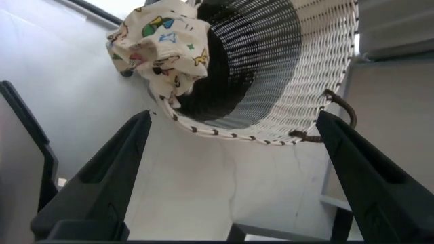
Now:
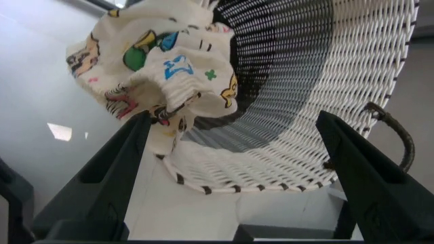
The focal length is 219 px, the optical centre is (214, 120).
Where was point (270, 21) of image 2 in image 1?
[254, 37]
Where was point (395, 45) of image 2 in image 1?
[344, 48]
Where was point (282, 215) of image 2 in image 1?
[275, 218]
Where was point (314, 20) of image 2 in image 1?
[287, 34]
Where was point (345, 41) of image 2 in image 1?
[310, 48]
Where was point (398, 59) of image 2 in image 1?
[346, 57]
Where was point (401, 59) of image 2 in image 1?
[348, 58]
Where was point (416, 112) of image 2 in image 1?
[393, 120]
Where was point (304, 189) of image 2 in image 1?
[268, 143]
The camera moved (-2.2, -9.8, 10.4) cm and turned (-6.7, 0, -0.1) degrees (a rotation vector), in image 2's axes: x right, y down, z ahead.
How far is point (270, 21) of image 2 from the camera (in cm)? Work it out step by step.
Match in image 1: (254, 37)
Lens distortion: small
With the camera's turn undone = (254, 37) rotated by (6.7, 0, 0.1) degrees = (256, 6)
Parallax in y = 6 − 21 = -15 px
Pixels from centre = 6 − 120 = -114 px
Depth = (focal length × move down − pixels from centre × move ahead) / parallax = (219 × (-9.8) − (-114) × 10.4) / (-15) = (-2146.2 − (-1185.6)) / (-15) = -960.6 / (-15) = 64.0 cm
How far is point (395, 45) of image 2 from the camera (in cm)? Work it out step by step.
Match in image 1: (344, 48)
Lens distortion: small
With the camera's turn undone = (344, 48) rotated by (6.7, 0, 0.1) degrees = (350, 19)
Parallax in x = 350 − 395 = -45 px
Pixels from centre = 350 − 214 = 136 px
Depth = (focal length × move right − pixels from centre × move ahead) / parallax = (219 × (-2.2) − 136 × 10.4) / (-45) = (-481.8 − 1414.4) / (-45) = -1896.2 / (-45) = 42.1 cm
